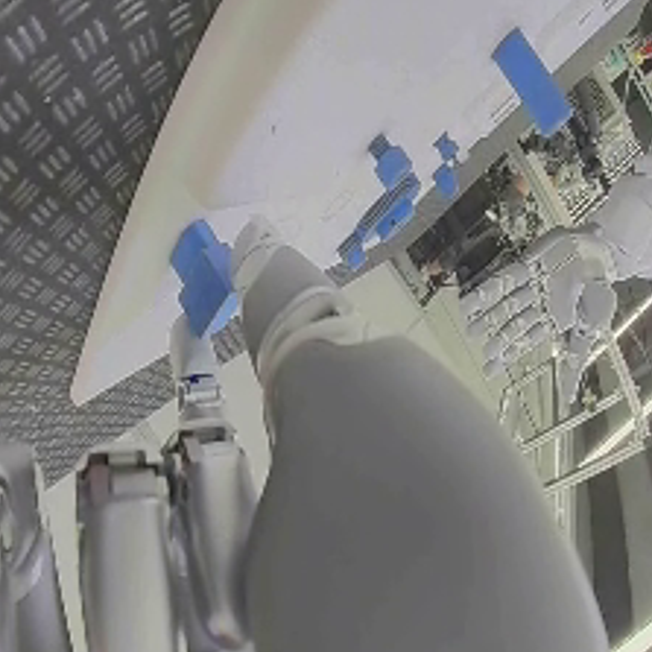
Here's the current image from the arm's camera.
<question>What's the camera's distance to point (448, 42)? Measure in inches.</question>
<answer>5 in</answer>
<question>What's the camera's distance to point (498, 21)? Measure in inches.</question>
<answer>5 in</answer>
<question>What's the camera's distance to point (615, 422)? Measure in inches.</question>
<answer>102 in</answer>
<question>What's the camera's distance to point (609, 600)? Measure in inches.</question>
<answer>81 in</answer>
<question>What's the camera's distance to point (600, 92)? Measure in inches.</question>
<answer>91 in</answer>
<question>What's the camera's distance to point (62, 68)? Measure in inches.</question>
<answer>2 in</answer>
